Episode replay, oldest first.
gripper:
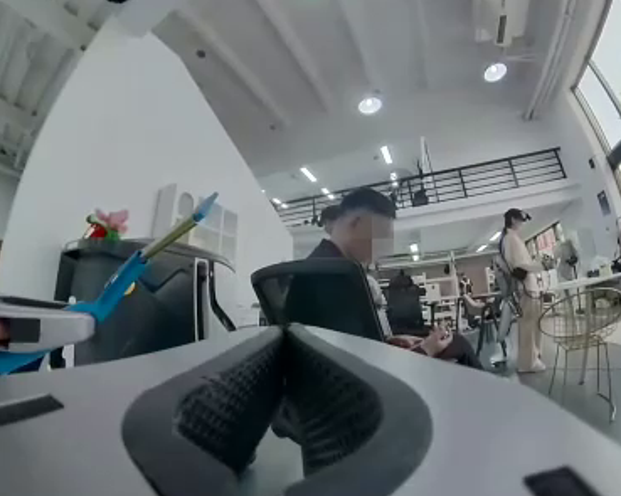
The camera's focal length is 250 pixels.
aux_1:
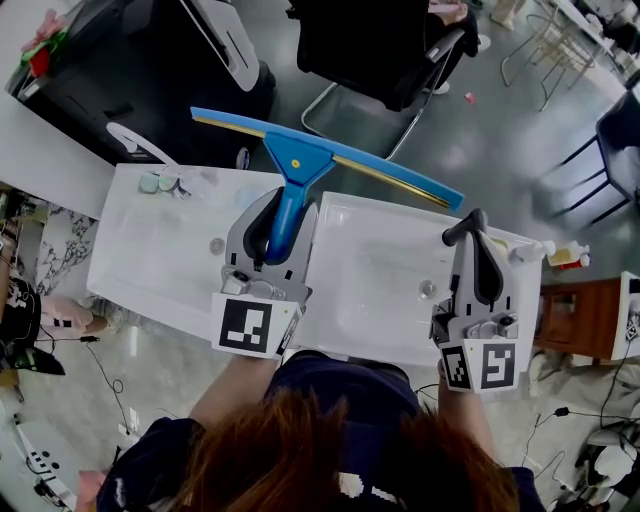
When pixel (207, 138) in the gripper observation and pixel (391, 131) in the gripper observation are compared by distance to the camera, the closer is pixel (207, 138) in the gripper observation.
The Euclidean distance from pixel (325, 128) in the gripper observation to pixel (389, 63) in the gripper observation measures 7.8ft.
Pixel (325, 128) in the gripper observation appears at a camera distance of 21.0ft.
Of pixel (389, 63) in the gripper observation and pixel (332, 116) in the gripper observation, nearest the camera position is pixel (389, 63) in the gripper observation.
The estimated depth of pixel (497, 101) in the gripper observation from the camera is 16.5ft.
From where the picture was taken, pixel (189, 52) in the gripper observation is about 13.1ft away.
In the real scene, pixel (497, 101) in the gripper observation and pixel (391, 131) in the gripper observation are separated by 9.6ft, point to point.
